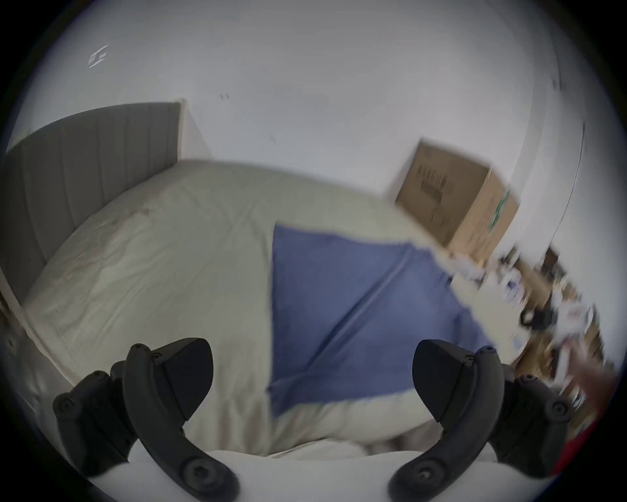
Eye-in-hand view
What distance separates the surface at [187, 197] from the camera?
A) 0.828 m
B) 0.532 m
B
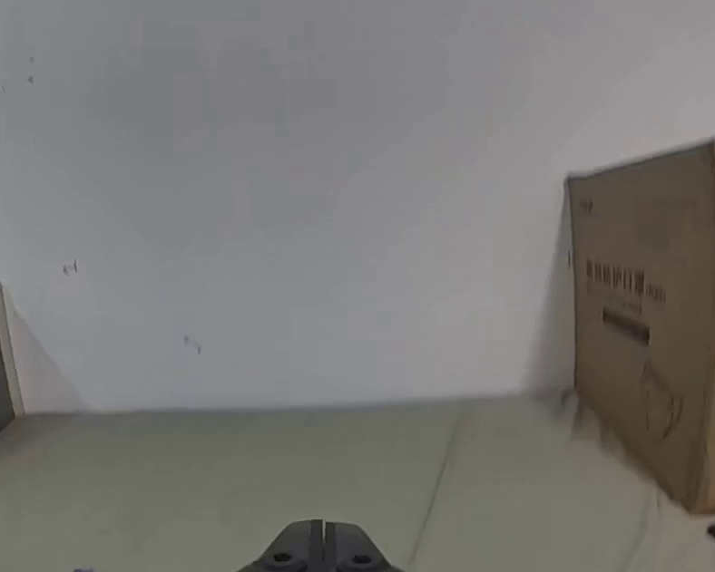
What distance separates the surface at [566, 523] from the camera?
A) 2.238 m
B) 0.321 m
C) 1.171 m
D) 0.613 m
D
